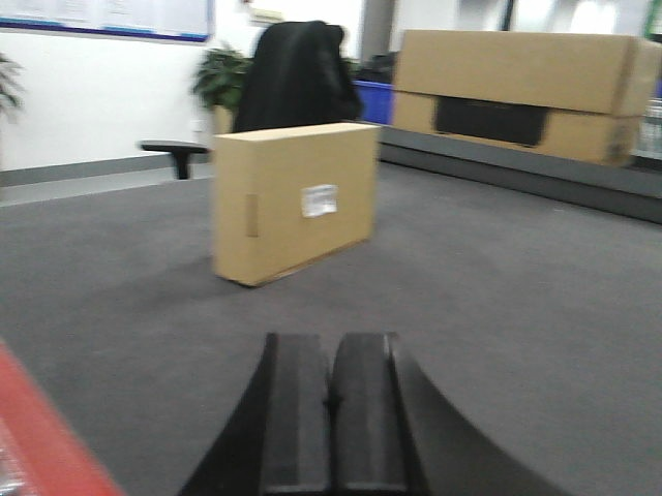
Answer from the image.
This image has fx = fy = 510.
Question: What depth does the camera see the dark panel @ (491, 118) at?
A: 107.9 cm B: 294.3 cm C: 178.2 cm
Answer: A: 107.9 cm

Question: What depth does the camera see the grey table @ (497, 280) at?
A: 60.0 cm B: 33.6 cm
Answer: A: 60.0 cm

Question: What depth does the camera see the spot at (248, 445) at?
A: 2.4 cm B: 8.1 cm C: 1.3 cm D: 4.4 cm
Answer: B: 8.1 cm

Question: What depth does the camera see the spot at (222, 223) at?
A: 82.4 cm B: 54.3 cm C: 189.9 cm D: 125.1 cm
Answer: B: 54.3 cm

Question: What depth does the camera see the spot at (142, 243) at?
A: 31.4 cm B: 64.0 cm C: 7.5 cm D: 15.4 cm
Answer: B: 64.0 cm

